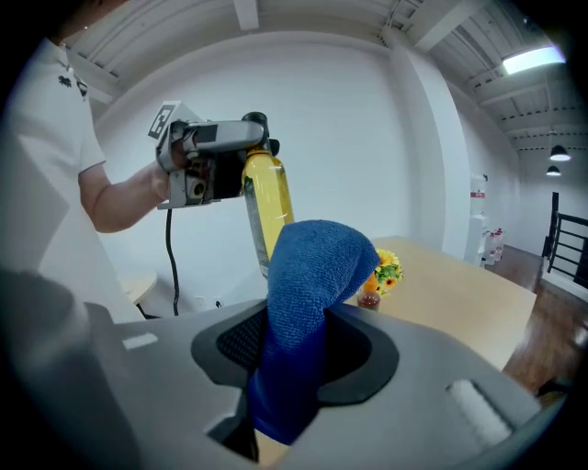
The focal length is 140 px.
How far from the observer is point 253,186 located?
0.138m

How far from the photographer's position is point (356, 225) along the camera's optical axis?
956 mm

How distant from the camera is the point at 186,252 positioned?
0.906 m

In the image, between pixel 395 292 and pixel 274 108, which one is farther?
pixel 274 108

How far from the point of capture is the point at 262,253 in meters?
0.155

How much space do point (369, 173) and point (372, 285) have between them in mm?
900

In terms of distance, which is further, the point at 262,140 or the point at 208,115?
the point at 208,115

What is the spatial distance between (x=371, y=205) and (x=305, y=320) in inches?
41.48

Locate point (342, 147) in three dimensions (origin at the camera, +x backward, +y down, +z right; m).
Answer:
(-0.836, -0.584, 0.318)

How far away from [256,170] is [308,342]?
0.509ft

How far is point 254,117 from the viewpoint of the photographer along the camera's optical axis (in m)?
0.121

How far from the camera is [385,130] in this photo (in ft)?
2.692

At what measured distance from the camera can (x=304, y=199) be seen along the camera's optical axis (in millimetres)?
894

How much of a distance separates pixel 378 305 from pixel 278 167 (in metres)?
0.341

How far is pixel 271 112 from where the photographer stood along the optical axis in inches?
29.45

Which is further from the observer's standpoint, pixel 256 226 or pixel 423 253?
pixel 423 253

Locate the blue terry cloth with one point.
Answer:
(317, 267)

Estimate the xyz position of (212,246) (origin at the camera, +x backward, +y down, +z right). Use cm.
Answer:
(-91.2, 10.0, -59.9)
